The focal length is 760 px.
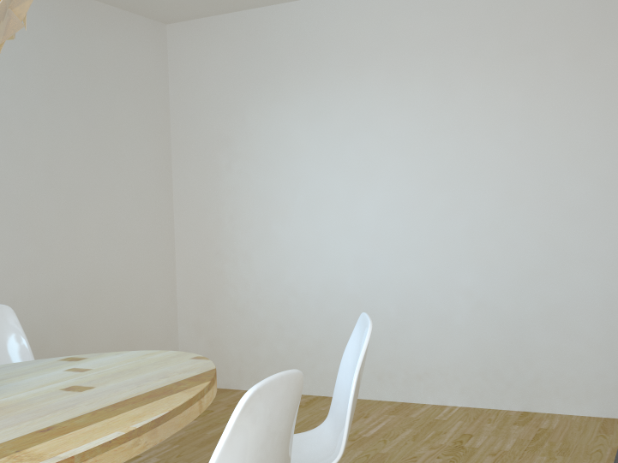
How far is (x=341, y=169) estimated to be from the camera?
5.04 m

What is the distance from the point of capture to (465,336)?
15.4 feet

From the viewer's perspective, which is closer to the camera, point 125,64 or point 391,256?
point 391,256

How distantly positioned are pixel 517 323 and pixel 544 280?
31 cm

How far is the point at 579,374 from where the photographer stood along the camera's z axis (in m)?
4.41

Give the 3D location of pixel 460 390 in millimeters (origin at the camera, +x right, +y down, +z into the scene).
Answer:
(942, 989, 4733)

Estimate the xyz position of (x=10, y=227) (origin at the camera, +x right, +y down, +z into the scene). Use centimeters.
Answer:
(-169, -3, 433)

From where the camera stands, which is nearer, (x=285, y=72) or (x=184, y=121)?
(x=285, y=72)

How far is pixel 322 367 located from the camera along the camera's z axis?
5.16 m

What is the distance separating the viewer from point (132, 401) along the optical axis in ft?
6.93

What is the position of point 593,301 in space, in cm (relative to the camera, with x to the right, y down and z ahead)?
(164, 40, 436)

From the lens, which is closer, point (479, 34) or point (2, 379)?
point (2, 379)

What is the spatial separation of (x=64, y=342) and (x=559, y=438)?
9.57 ft

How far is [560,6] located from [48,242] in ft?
11.0

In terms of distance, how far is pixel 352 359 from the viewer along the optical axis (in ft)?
8.24

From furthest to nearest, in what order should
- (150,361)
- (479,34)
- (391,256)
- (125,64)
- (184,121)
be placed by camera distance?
(184,121)
(125,64)
(391,256)
(479,34)
(150,361)

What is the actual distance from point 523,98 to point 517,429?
191 centimetres

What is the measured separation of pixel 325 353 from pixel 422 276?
87 centimetres

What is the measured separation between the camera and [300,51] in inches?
203

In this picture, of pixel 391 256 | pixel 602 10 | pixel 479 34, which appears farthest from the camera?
pixel 391 256

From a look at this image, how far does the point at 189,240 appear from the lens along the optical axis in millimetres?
5625

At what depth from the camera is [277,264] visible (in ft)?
17.4

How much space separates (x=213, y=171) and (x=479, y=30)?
2.12 meters
